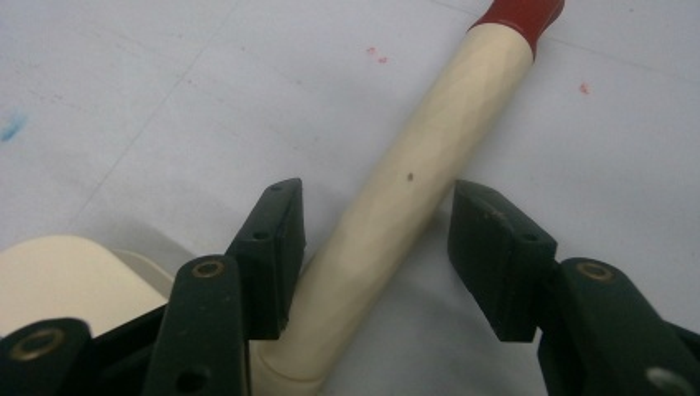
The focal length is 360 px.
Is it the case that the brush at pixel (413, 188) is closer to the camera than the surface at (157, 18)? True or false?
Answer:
True.
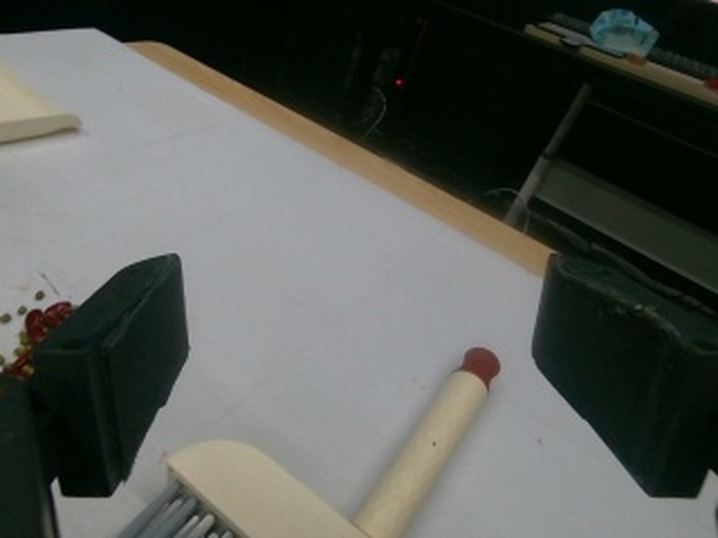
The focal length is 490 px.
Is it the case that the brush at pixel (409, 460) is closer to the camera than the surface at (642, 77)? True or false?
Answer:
True.
